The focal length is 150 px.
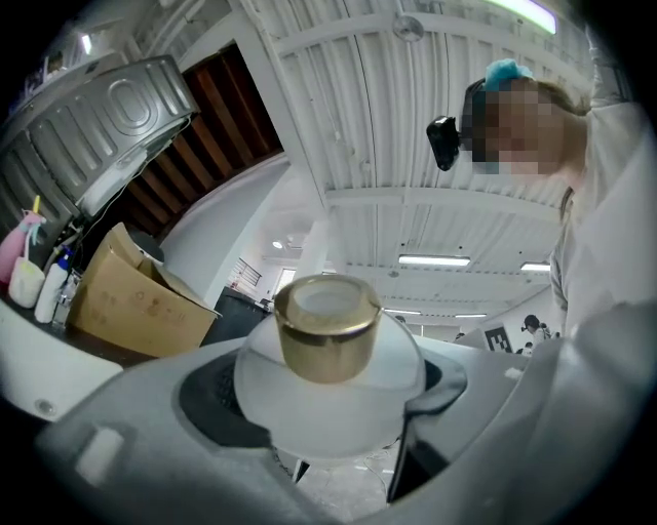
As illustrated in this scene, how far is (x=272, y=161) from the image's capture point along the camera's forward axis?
179.8 cm

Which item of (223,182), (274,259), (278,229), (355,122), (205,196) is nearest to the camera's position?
(355,122)

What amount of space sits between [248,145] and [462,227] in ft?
10.032

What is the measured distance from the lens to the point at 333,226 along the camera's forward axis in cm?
231.5

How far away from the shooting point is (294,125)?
44.81 inches

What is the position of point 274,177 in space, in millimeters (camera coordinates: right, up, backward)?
(-528, 830, -1415)

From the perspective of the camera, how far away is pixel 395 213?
2.077m

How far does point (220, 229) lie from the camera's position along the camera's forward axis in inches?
44.84

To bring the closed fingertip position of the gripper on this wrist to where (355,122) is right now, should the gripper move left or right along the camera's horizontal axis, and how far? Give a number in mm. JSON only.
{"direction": "right", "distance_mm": 273}

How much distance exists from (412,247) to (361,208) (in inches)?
47.48

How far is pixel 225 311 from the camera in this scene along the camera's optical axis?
1.022m

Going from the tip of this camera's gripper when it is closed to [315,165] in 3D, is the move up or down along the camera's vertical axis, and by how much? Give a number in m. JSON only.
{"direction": "up", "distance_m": 1.079}

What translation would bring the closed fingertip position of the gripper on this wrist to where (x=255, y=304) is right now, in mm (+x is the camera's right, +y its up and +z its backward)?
(-624, -327, -1123)

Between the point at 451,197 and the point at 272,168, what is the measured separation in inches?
83.90

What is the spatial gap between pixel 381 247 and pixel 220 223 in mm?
2528

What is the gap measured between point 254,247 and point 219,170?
607.5cm

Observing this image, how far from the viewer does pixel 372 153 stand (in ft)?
4.736

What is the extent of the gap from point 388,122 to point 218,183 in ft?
6.302

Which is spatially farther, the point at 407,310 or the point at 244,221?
the point at 407,310

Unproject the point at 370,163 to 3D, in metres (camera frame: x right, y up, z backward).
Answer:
(0.486, 1.090, -1.550)

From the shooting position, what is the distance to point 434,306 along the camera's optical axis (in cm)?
440.6

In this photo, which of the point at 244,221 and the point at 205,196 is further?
the point at 205,196

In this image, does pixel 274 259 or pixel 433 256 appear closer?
pixel 433 256

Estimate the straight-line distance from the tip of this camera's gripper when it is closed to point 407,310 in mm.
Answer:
5529

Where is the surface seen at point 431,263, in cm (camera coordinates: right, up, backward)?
(166.0, -5.0, -218.6)

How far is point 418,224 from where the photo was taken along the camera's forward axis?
2.098 meters

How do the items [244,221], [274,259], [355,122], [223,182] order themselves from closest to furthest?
[244,221]
[355,122]
[223,182]
[274,259]
